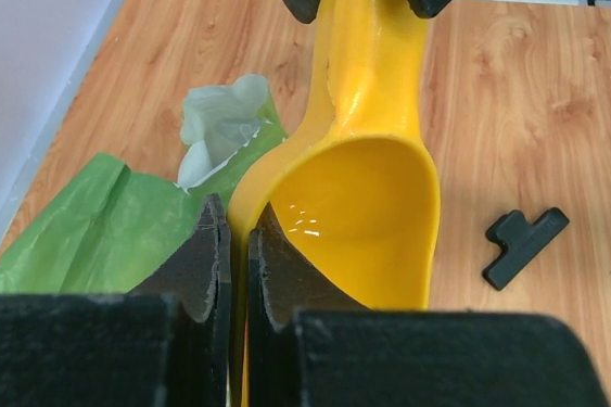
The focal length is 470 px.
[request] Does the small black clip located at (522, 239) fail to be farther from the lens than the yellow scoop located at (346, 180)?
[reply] no
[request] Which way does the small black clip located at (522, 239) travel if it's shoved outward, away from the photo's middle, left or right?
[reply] right
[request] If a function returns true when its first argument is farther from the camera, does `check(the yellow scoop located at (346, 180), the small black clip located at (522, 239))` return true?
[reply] no
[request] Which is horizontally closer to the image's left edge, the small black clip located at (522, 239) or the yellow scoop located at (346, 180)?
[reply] the yellow scoop
